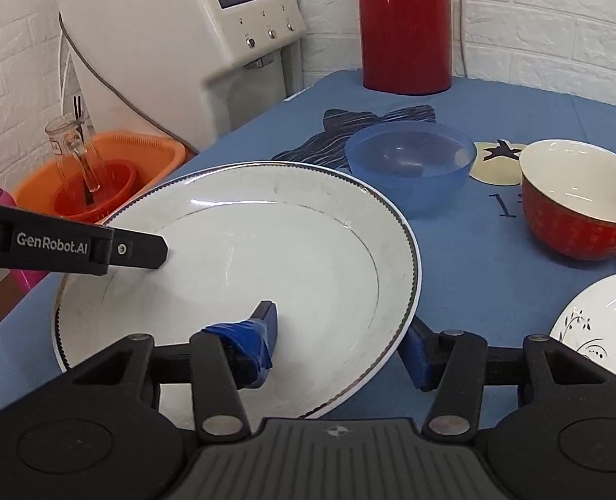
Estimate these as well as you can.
What's the camera depth reading for the red bowl located at (588,201)? Report lengths in cm. Roughly is fine.
=> 24 cm
Give the depth of the spot at (584,38) relative to the camera. Report lengths in cm. Roughly is fine.
=> 41 cm
Which is more close to camera, the spot at (440,88) or the spot at (73,239)?
=> the spot at (73,239)
Which is the far one, the spot at (609,251) or the spot at (565,12)?
=> the spot at (565,12)
How far from the spot at (609,251) is the red bowl located at (588,201)? Report lengths in cm. Roughly is fine.
=> 7 cm
What is the depth value of the spot at (469,294)? Report lengths in cm. Roughly is fine.
=> 22 cm
From the camera, how far is the spot at (239,212)? Report lengths in cm. Roughly is fine.
=> 21 cm
